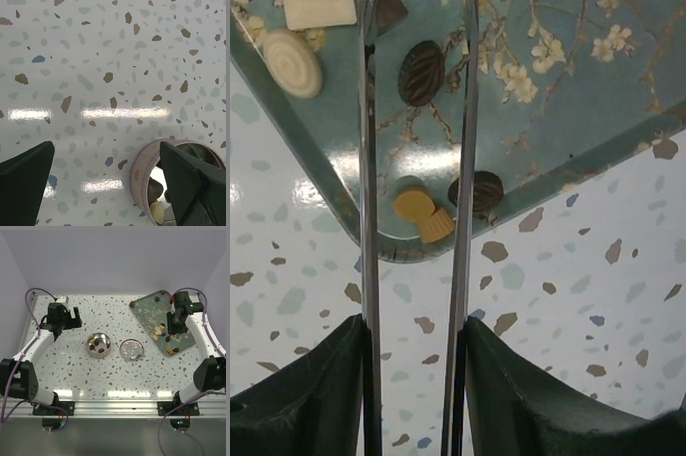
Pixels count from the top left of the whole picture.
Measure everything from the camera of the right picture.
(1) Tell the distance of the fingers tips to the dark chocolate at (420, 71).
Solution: 162 mm
